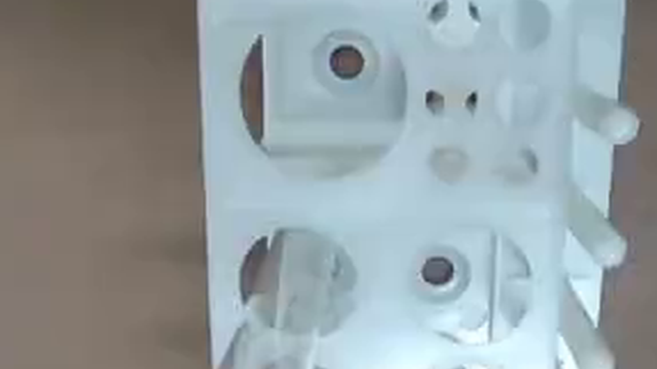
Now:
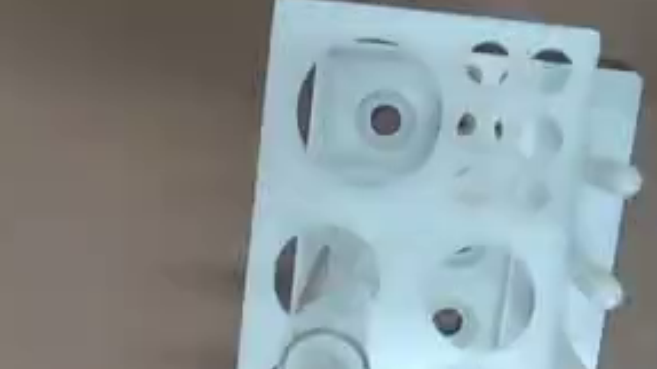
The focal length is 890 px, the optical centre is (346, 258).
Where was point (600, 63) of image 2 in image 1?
out of view
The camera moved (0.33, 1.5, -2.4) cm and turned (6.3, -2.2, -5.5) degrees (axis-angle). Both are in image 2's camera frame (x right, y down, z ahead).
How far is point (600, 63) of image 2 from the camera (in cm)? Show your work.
Same point in image 1: out of view, so can't triangulate
Depth ~ 27.3 cm
